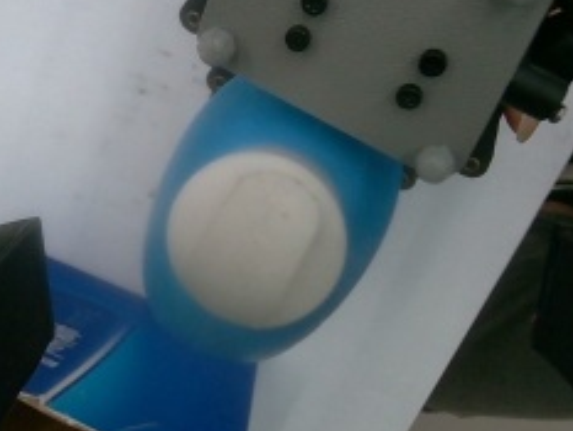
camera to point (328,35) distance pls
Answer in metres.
0.092

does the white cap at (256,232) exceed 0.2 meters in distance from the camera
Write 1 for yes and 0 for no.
0

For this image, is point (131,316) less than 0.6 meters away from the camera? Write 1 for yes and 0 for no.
1

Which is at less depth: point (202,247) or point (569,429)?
point (202,247)

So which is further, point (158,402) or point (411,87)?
point (158,402)

